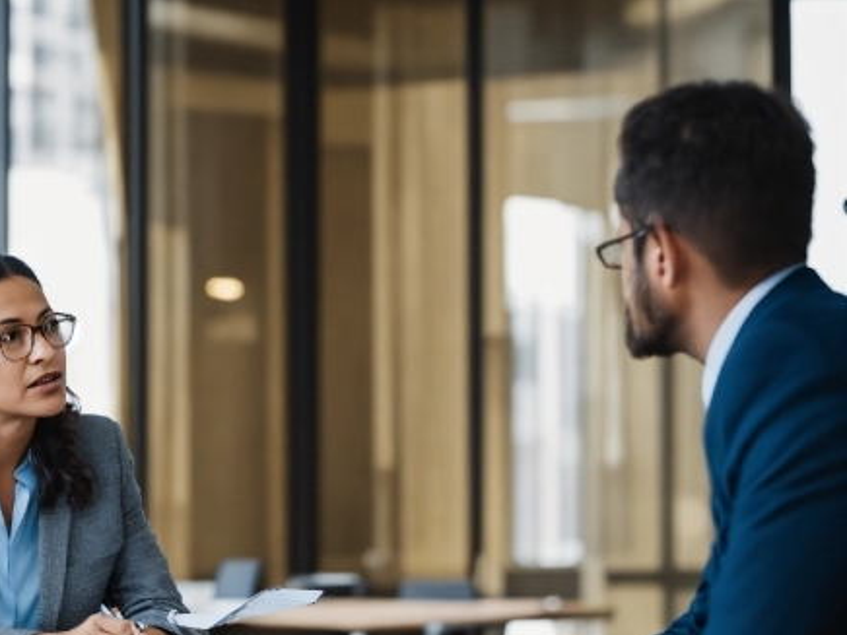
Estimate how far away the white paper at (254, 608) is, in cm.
238.3
